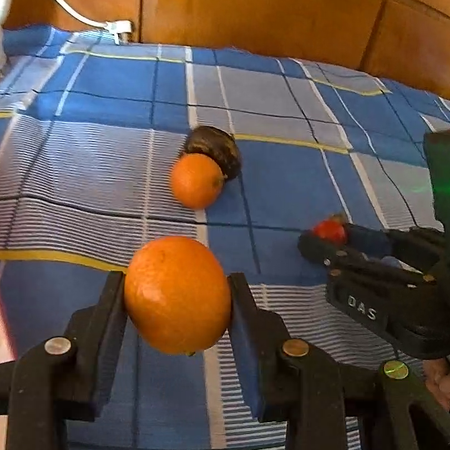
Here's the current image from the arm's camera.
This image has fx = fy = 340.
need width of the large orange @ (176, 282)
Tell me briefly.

Probably around 0.033 metres.

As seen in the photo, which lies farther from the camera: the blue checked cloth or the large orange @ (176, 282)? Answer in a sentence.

The blue checked cloth sits farther back.

